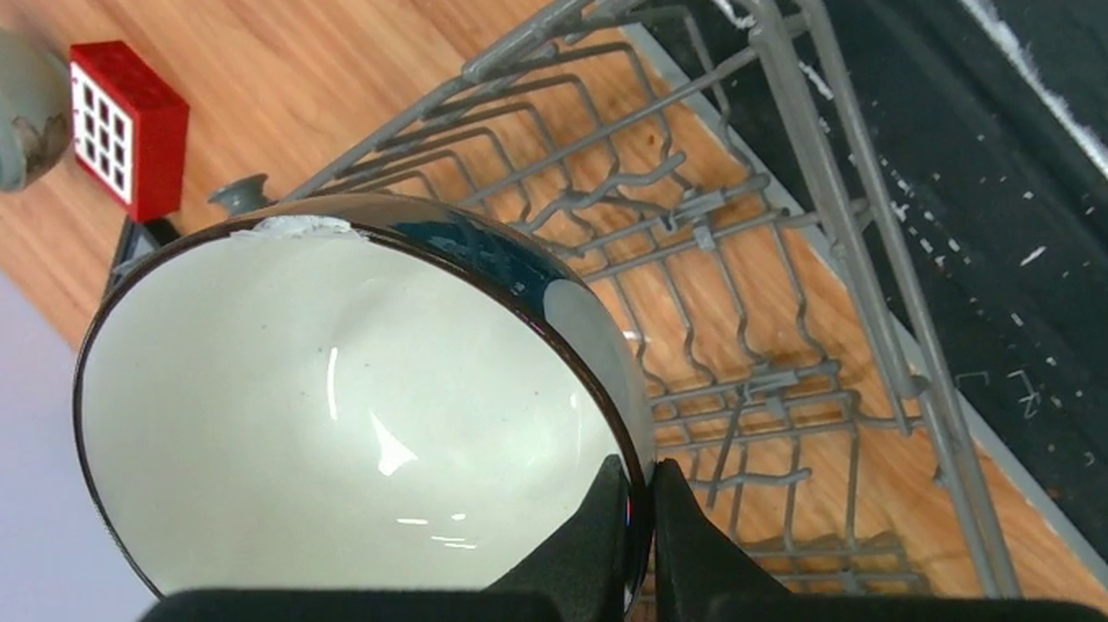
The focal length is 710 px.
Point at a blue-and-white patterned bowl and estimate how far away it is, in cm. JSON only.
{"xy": [360, 394], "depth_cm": 17.4}
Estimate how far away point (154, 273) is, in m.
0.119
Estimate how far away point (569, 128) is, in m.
0.319
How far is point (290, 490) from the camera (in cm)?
16.9
